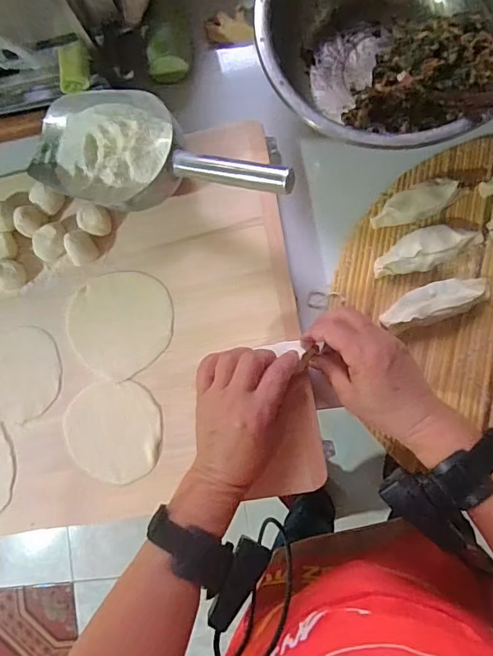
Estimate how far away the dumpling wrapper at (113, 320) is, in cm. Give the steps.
Opposite edges: (120, 271), (120, 381)
True span ~ 11.0 cm
Span in the image = 381 - 271 = 110 px
Focal length ~ 460 px
Distance from the camera = focal length * true span / span in the image = 460 * 11.0 / 110 = 46.0 cm
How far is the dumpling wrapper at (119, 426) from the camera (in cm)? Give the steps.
Opposite edges: (112, 382), (113, 484)
True span ~ 10.1 cm
Span in the image = sqrt((113 - 112)**2 + (484 - 382)**2) = 102 px
Distance from the camera = focal length * true span / span in the image = 460 * 10.1 / 102 = 45.5 cm
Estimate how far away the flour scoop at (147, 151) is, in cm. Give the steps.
Opposite edges: (42, 121), (290, 192)
True span ~ 23.8 cm
Span in the image = sqrt((290 - 42)**2 + (192 - 121)**2) = 258 px
Distance from the camera = focal length * true span / span in the image = 460 * 23.8 / 258 = 42.4 cm
